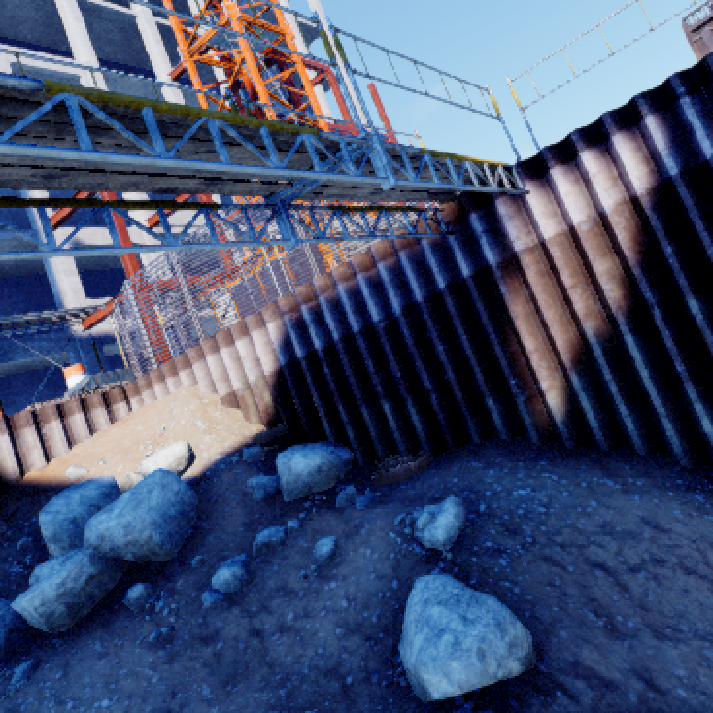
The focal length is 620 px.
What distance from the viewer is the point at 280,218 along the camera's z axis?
6.95 metres

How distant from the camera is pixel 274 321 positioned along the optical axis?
12699 mm

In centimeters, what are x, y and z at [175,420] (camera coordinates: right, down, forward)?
(-354, 118, 1372)

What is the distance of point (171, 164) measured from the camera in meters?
4.15

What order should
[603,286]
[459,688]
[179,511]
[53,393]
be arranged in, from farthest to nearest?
1. [53,393]
2. [179,511]
3. [603,286]
4. [459,688]

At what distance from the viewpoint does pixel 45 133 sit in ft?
14.1

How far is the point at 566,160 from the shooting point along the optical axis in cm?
852

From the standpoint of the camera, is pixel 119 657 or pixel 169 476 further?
pixel 169 476

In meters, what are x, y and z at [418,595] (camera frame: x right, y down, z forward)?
(0.69, 2.36, 6.65)

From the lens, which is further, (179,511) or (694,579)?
(179,511)

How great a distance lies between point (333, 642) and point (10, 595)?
640 centimetres

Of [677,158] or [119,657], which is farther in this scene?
[119,657]

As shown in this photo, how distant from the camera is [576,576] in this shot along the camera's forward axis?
732cm

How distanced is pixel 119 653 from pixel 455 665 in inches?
194

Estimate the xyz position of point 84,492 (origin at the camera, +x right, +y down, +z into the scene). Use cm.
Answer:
(-459, 223, 1217)

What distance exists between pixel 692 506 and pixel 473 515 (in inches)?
112

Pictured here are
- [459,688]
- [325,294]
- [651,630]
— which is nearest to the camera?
[459,688]

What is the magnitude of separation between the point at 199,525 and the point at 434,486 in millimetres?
3815

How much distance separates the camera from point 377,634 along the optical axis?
24.6ft

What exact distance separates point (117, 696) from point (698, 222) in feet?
29.7

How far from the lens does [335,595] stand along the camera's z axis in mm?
8242

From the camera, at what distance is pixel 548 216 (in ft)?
28.9

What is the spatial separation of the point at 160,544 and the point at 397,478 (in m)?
3.53
